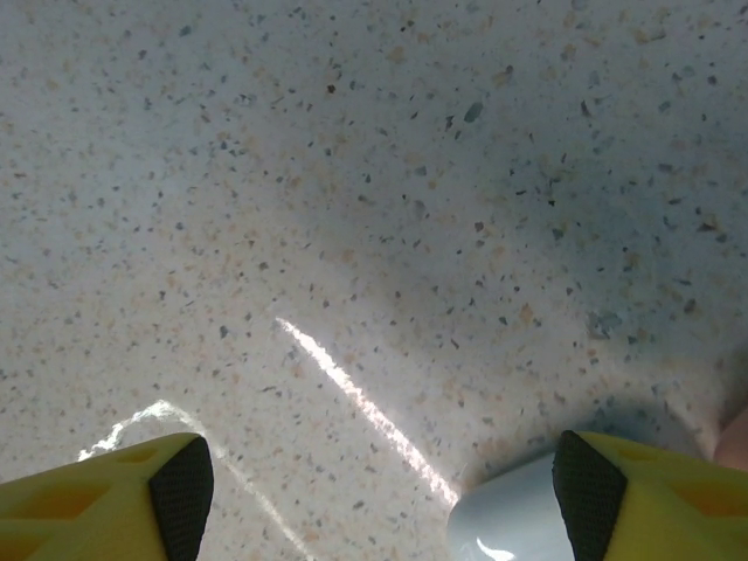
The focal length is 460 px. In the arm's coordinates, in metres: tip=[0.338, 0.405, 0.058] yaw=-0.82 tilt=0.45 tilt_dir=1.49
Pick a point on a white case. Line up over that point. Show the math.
White case: at (503, 524)
Going straight down, the gripper lands at: (428, 384)
Error right in the image ≈ 0.022 m
Error up in the image ≈ -0.037 m
Image right, in the arm's axes = (cos(yaw), sin(yaw)) = (cos(-0.82), sin(-0.82)) = (0.682, -0.731)
Image up, in the arm's axes = (-sin(yaw), cos(yaw)) = (0.731, 0.682)
Move = error right * image right + error up * image up = 0.022 * (0.682, -0.731) + (-0.037) * (0.731, 0.682) = (-0.012, -0.041) m
Target = tip + move = (0.338, 0.405) + (-0.012, -0.041) = (0.326, 0.364) m
Distance to move = sqrt((-0.012)^2 + (-0.041)^2) = 0.043 m
Lined up before the move (within 0.02 m)? 0.043 >= 0.02, so no
